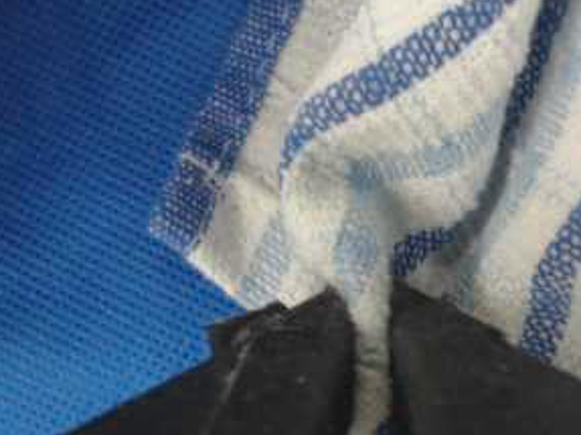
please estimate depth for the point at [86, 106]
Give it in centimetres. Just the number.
18.1
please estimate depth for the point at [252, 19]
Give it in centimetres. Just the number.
18.2
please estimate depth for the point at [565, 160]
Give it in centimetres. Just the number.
16.4
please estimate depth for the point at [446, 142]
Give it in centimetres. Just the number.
16.1
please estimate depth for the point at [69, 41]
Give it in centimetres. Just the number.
18.2
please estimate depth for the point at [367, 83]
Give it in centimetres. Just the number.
16.1
